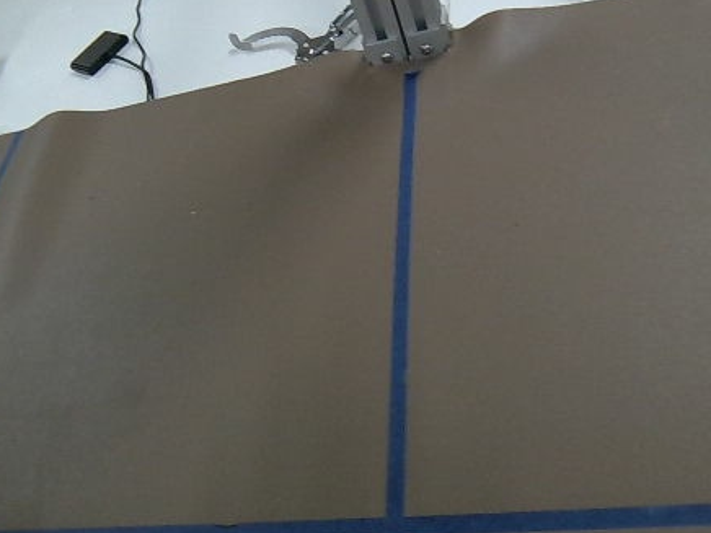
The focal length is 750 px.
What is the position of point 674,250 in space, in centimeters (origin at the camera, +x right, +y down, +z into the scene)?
(18.4, -1.0, 43.7)

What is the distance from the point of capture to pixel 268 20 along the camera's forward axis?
924 millimetres

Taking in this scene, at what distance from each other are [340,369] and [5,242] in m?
0.36

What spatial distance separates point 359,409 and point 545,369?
4.24 inches

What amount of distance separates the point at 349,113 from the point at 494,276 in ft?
0.69

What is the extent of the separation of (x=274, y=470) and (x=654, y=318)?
22.9 cm

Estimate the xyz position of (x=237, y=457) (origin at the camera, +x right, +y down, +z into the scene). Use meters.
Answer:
(-0.070, 0.112, 0.445)

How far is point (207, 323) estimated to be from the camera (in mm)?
515

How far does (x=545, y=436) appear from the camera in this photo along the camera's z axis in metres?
0.40

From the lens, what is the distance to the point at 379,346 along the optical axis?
0.46 meters

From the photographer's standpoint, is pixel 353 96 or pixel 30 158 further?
pixel 30 158

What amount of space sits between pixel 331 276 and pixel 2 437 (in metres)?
0.25

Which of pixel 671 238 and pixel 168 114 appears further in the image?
pixel 168 114

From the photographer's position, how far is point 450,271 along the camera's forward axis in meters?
0.48

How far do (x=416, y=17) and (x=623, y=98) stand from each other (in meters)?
0.17

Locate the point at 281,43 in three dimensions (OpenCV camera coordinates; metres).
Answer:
(-0.088, -0.265, 0.885)

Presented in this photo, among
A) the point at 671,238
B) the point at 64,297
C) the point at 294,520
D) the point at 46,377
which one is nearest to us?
the point at 294,520

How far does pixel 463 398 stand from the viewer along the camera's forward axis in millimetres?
422

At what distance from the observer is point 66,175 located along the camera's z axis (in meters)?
0.68

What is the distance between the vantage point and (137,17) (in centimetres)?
103.7

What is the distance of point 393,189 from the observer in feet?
1.76

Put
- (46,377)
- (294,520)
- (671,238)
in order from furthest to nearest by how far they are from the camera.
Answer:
(46,377), (671,238), (294,520)

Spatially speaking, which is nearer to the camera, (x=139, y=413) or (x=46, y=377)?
(x=139, y=413)
